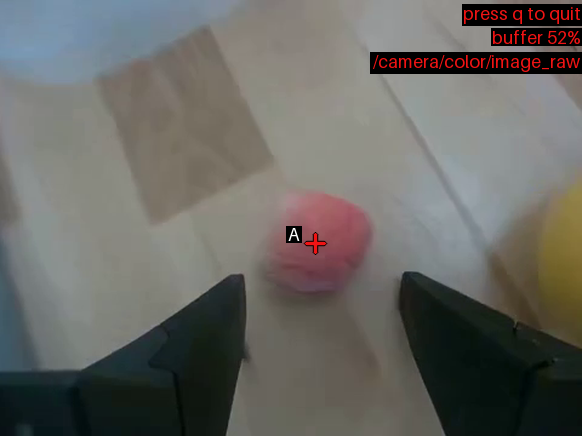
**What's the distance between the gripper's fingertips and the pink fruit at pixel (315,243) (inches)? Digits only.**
0.7

